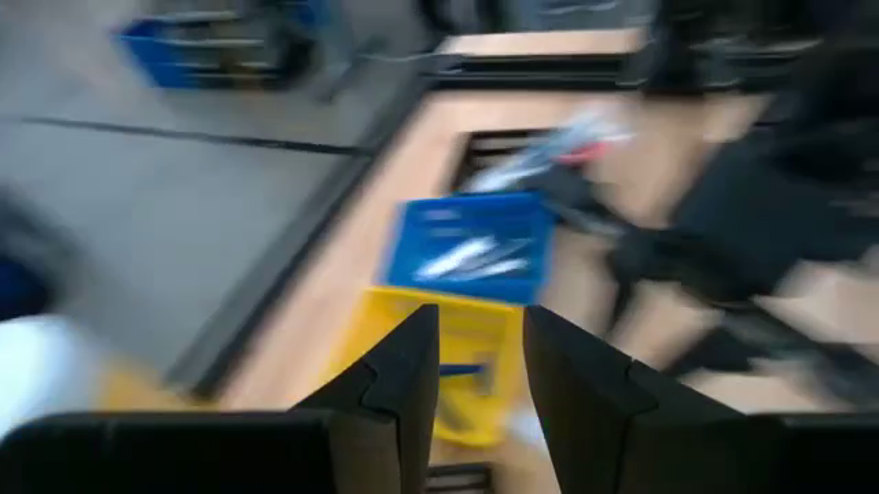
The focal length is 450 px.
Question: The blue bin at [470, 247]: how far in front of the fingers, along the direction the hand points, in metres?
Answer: It's 0.355 m.

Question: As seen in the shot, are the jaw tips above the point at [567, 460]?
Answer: Yes.

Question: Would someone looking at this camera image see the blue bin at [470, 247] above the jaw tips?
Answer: Yes.

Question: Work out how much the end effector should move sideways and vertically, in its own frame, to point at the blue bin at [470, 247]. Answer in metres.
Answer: You'd move 0.018 m right and 0.104 m down.

